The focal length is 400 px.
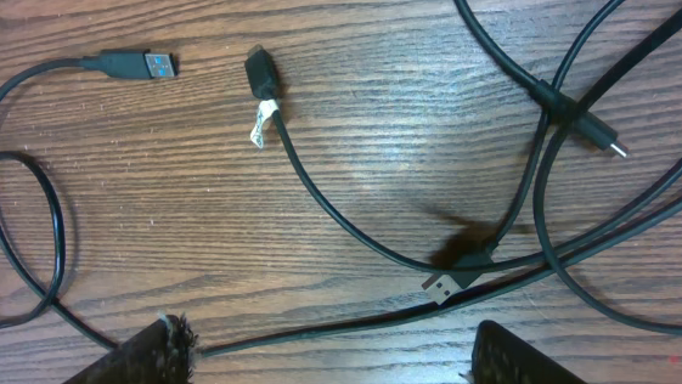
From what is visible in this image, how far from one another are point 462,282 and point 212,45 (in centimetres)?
16.3

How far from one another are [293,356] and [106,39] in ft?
0.649

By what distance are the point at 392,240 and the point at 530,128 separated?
0.076m

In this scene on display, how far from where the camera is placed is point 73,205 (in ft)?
0.768

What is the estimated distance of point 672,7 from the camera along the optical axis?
0.144 m

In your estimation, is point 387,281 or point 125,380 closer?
point 125,380

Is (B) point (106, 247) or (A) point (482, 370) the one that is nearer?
(A) point (482, 370)

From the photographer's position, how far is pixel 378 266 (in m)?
0.188

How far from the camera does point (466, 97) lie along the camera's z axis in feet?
0.547

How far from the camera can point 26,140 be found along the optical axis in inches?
9.32

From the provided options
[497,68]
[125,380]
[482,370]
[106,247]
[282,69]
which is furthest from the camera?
[106,247]

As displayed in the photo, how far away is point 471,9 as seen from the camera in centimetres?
16.1

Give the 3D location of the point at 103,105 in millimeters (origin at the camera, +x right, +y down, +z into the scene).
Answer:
(-132, -48, 217)

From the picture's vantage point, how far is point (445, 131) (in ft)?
0.561

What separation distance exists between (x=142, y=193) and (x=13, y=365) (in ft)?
0.574

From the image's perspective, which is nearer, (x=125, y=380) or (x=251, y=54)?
(x=125, y=380)

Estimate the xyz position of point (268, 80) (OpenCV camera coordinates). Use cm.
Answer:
(-3.2, -4.9, 17.4)

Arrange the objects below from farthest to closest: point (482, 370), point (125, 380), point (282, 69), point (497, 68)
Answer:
point (282, 69)
point (497, 68)
point (482, 370)
point (125, 380)

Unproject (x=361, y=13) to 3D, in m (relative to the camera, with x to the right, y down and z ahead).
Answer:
(0.009, -0.078, 0.173)

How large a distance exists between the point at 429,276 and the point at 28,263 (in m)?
0.254

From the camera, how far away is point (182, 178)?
21.0 cm

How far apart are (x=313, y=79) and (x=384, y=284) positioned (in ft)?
0.336

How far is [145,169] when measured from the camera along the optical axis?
0.708ft
